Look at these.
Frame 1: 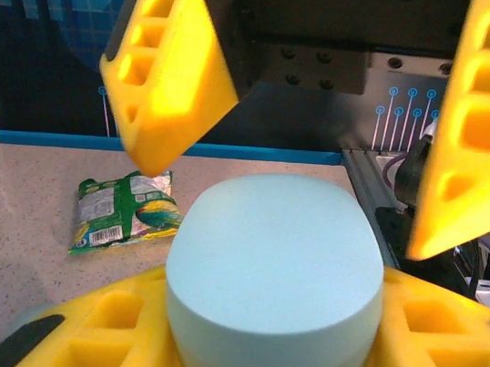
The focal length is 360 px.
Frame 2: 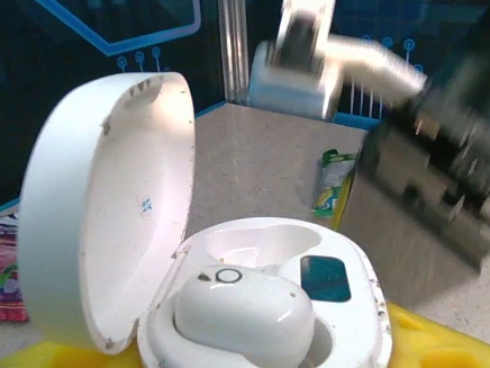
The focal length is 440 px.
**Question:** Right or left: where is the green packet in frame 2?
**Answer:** right

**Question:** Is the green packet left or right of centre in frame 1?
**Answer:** left

